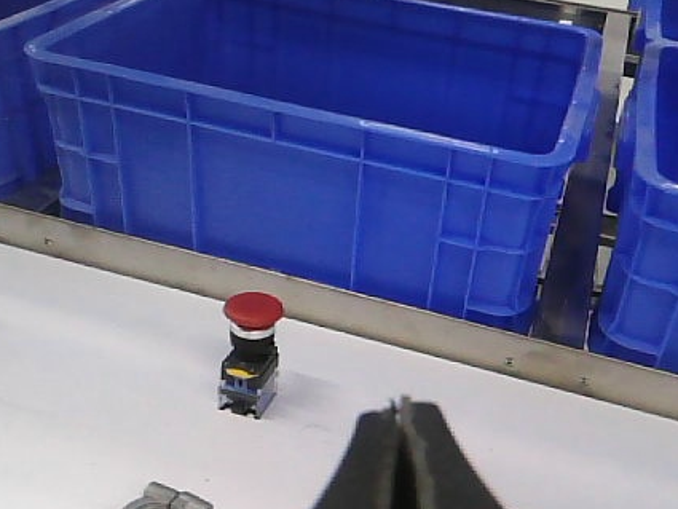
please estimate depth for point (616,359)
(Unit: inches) 23 inches
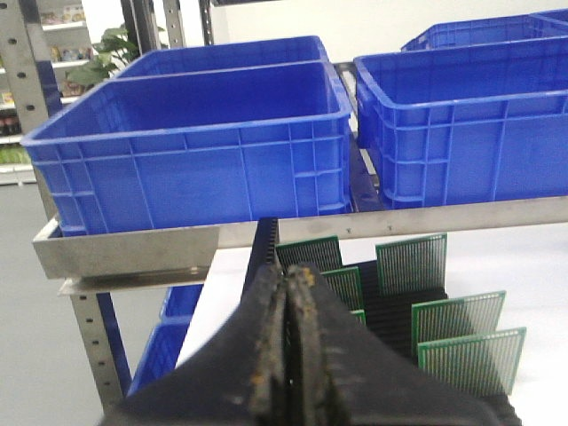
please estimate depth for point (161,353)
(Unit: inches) 39 inches
